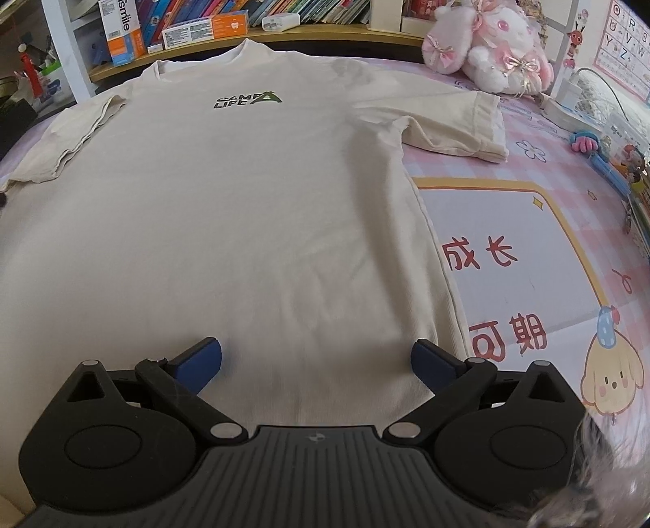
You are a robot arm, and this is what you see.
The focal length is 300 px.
> Please identify which of the cream T-shirt at (244, 203) and the pink plush toy at (488, 45) is nearest the camera.
The cream T-shirt
> Please identify which of the surface at (318, 414) and the surface at (122, 291) is nearest the camera.
The surface at (318, 414)
> Please identify which of the surface at (247, 152) and the surface at (56, 283) is nearest the camera.
The surface at (56, 283)
> Please identify which of the surface at (286, 54) and the surface at (465, 393) is nearest the camera.
The surface at (465, 393)
